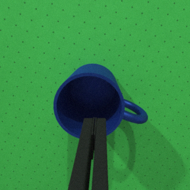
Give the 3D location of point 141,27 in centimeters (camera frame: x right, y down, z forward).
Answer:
(6.0, -8.8, 22.5)

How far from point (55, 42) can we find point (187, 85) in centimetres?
19.1

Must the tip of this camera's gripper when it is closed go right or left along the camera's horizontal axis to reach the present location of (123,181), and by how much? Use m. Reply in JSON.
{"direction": "right", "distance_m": 0.047}

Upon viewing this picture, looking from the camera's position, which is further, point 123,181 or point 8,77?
point 123,181

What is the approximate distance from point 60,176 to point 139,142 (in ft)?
0.46

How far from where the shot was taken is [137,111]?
0.705 ft

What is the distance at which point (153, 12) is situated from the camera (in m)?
0.22

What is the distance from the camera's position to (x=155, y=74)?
24.1 centimetres

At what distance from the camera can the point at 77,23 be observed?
0.743 ft

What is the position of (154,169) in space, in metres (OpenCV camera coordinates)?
(0.098, 0.122, 0.283)

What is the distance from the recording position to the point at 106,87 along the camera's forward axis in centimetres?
24.4

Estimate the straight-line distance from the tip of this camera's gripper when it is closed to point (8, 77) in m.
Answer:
0.17

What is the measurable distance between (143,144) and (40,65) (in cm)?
19.0

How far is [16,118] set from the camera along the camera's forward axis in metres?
0.27

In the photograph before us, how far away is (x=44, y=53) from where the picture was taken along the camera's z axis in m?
0.24

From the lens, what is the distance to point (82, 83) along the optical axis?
243 millimetres

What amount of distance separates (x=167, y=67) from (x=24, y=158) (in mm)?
255

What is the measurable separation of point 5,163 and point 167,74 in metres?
0.28

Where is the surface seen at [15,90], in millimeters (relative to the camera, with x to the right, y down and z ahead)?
(-110, -7, 253)

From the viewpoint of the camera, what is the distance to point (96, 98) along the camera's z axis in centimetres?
24.9

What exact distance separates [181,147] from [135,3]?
22.2cm
